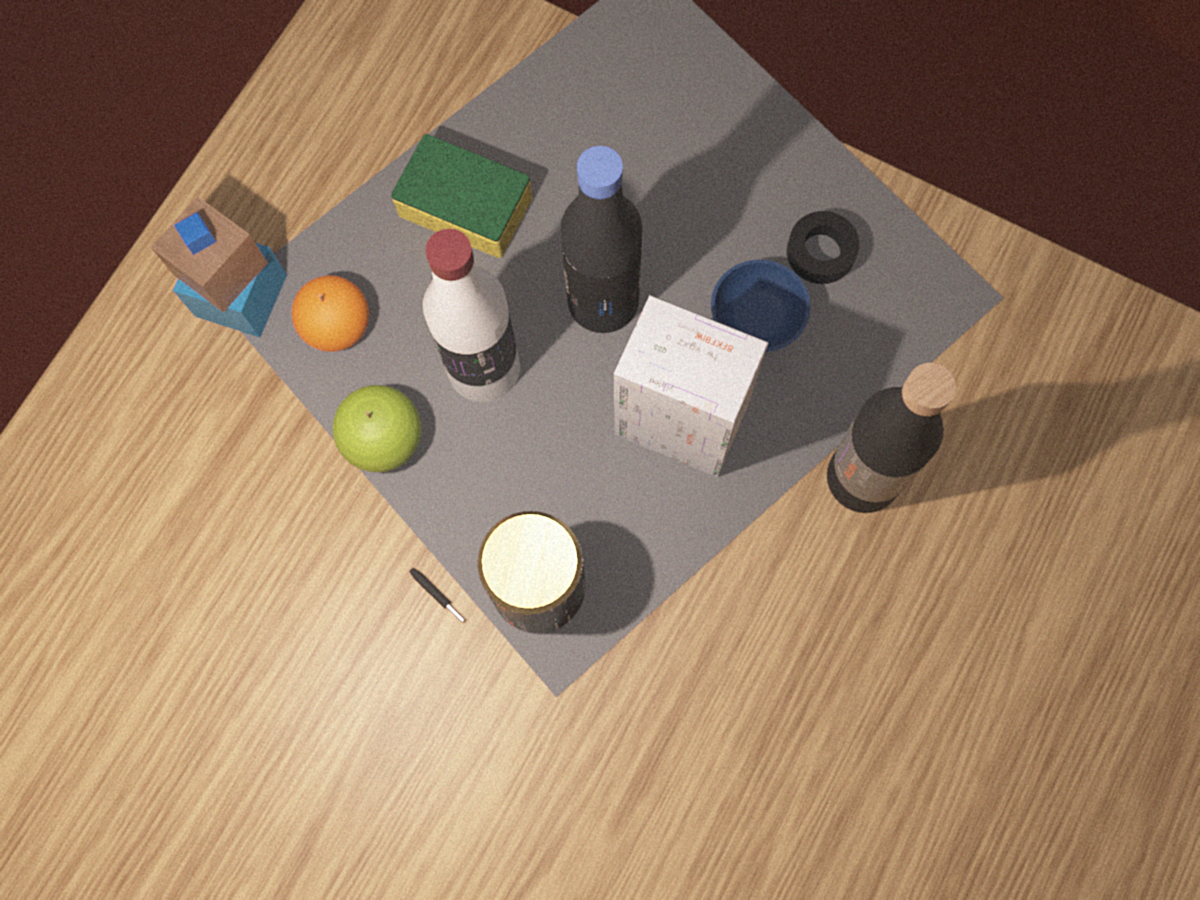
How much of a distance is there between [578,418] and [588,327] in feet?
0.252

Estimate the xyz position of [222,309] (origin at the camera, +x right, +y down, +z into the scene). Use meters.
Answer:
(-0.295, -0.110, 1.008)

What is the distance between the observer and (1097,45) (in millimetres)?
2200

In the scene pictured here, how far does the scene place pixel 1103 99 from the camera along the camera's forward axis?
2172mm

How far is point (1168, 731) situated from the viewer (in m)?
0.976

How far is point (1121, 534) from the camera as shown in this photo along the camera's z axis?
1017 mm

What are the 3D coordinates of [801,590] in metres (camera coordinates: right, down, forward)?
(0.158, 0.110, 1.008)

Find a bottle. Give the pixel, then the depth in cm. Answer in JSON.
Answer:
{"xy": [601, 246], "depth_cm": 91.8}

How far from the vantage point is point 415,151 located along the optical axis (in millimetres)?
1070

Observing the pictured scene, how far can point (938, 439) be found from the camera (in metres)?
0.885

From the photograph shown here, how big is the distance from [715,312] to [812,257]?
0.316 ft

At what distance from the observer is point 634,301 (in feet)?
3.402

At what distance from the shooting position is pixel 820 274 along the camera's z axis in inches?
41.65

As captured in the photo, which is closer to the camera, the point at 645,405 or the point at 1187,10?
the point at 645,405

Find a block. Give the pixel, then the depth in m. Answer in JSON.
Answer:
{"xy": [216, 261], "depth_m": 0.967}

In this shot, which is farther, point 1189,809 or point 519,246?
point 519,246

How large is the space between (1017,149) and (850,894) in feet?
5.073

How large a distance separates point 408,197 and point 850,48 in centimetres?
137.2

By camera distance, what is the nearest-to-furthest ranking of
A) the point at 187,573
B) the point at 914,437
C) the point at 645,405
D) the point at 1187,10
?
the point at 914,437, the point at 645,405, the point at 187,573, the point at 1187,10
